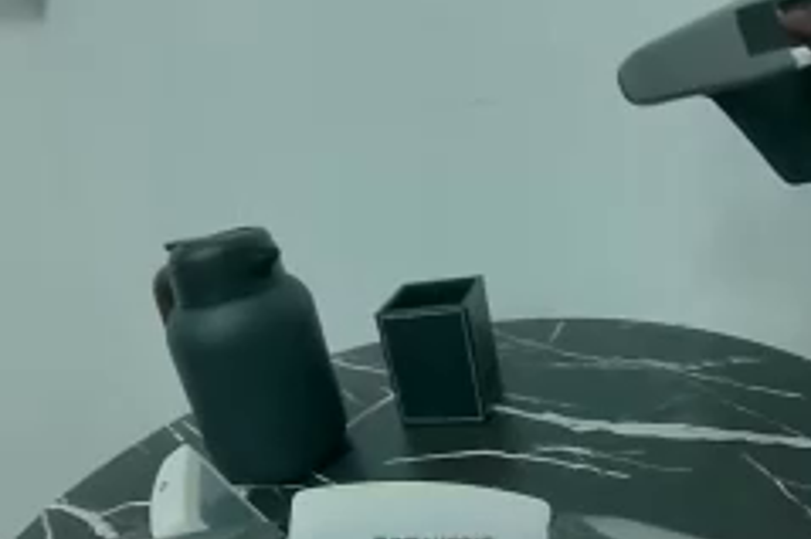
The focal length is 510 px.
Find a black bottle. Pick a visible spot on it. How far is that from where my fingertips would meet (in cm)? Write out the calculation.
Where the fingertips would meet: at (456, 504), depth ≈ 11.0 cm
Black bottle: at (242, 330), depth ≈ 39.8 cm
Ahead = object depth - fingertip depth = 39.8 - 11.0 = 28.8 cm
Right of the fingertips ≈ -15.2 cm
Down from the fingertips ≈ -0.4 cm
Distance = √(ahead² + right² + down²) = √(28.8² + (-15.2)² + (-0.4)²) = 32.6 cm
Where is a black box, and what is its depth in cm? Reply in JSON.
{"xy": [439, 337], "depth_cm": 44.9}
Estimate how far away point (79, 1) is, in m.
1.05
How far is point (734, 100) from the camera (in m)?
0.20
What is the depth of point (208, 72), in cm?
88.4
